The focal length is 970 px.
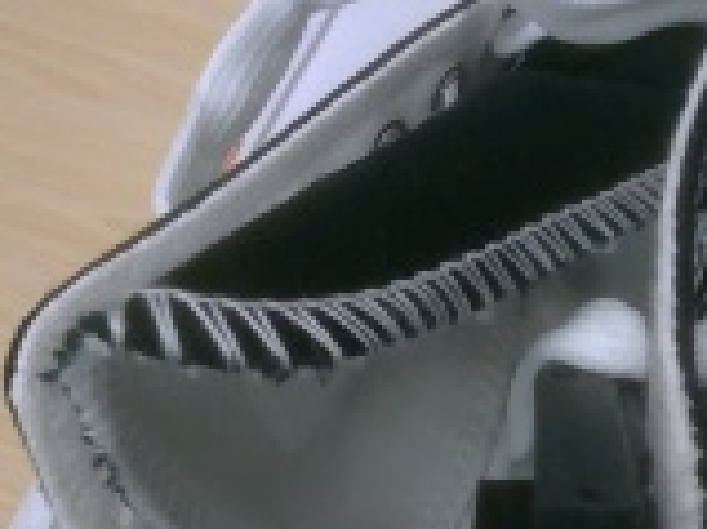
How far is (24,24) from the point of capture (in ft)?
1.712

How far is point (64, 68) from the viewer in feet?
1.647

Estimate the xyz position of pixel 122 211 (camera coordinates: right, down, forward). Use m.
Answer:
(-0.098, -0.022, 0.461)

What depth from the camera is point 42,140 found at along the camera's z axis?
493 mm

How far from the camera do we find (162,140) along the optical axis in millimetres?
465

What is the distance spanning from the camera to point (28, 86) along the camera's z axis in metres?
0.507

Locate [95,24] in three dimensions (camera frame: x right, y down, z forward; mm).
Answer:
(-117, -112, 503)

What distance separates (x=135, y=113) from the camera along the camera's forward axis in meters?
0.475

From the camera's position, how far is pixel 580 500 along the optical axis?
7.9cm

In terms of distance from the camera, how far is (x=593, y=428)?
91mm

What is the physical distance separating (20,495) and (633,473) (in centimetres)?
39.6

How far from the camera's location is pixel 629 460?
8.6cm

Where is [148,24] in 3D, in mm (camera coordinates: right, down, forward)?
(-90, -110, 490)
